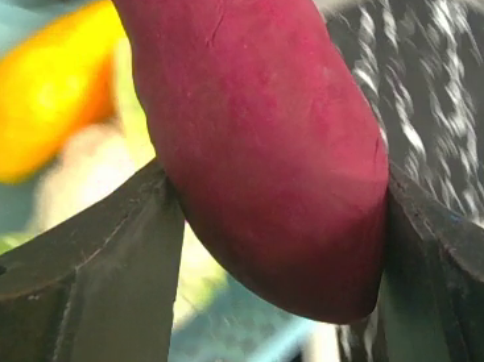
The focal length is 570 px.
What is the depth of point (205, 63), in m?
0.11
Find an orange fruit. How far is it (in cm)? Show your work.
Position in the image: (44, 92)
Opposite edges: (16, 46), (78, 129)
Apparent span = √((78 − 16)² + (129 − 46)²) = 104 px
Actual span ≈ 5.1 cm
Depth = focal length × actual span ÷ apparent span = 570 × 5.1 ÷ 104 = 28.0 cm
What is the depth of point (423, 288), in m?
0.10
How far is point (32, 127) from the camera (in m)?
0.27
